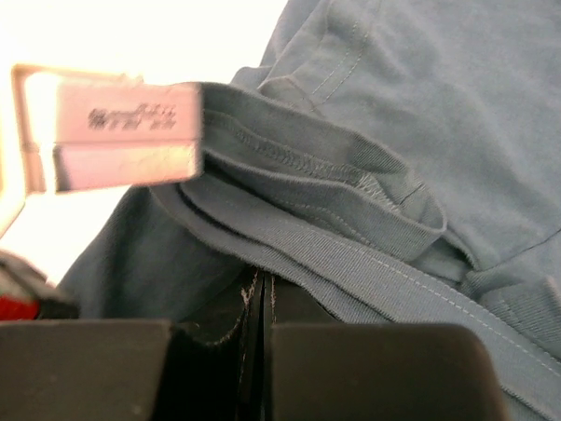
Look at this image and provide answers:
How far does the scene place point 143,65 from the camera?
0.653 feet

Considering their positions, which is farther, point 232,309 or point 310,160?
point 310,160

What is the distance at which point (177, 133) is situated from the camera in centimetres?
9.4

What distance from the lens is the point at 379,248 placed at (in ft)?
0.437

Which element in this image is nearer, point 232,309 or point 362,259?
point 232,309

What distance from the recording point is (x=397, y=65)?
16.4 centimetres

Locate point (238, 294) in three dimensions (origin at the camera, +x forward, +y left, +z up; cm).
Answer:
(9.7, 1.1, -2.2)

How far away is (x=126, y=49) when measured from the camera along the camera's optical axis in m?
0.205

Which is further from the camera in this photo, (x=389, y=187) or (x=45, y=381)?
(x=389, y=187)

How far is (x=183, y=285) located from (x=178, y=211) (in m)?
0.031

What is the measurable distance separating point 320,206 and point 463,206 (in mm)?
53

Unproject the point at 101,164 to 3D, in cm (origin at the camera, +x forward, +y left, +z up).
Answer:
(8.2, 4.0, 1.0)

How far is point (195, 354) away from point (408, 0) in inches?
7.49

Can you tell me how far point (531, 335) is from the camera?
0.379 feet

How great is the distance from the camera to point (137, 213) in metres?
0.154

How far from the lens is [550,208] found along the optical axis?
13.2cm

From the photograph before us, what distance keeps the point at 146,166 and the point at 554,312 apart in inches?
5.03

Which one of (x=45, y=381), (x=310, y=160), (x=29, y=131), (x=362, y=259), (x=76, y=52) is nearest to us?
(x=45, y=381)

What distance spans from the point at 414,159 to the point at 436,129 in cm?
1.6

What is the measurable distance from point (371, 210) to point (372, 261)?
0.021 metres

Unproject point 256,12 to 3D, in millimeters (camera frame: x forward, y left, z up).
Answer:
(200, 13, 108)

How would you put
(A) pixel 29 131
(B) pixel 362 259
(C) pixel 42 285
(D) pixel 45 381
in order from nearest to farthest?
(D) pixel 45 381, (A) pixel 29 131, (C) pixel 42 285, (B) pixel 362 259

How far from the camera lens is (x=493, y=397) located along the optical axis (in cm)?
3.0
